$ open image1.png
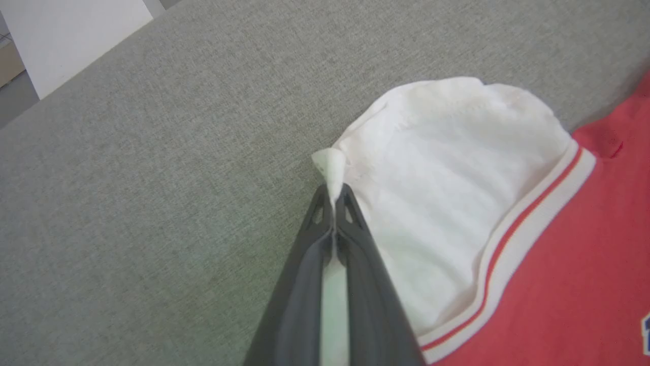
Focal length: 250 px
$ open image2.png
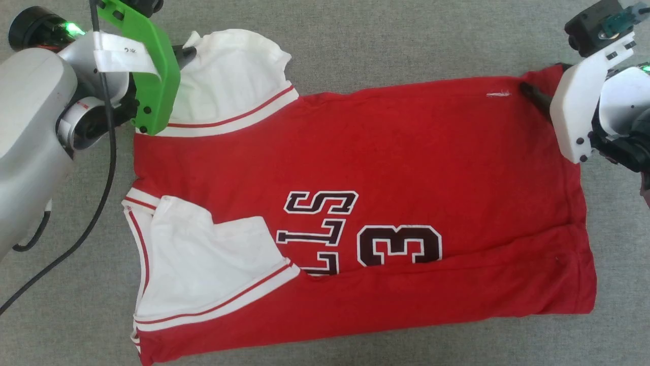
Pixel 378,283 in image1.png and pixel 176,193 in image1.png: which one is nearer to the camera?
pixel 378,283 in image1.png
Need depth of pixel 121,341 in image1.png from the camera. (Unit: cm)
about 11.4 cm
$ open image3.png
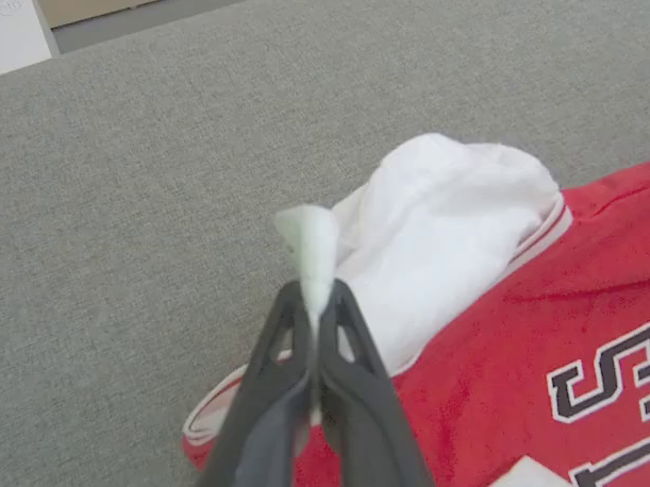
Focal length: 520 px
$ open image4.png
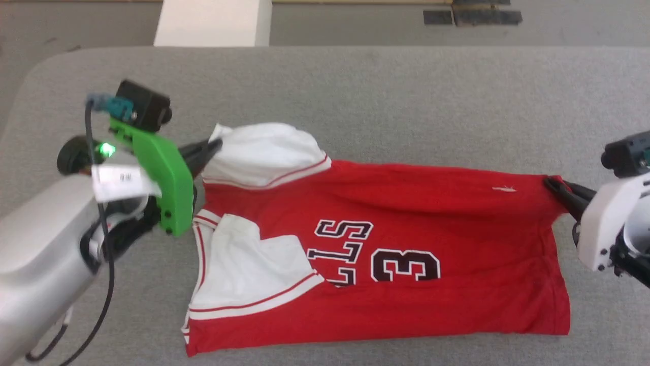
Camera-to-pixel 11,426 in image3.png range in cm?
about 19.9 cm
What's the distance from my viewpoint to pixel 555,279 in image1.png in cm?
about 11.3 cm
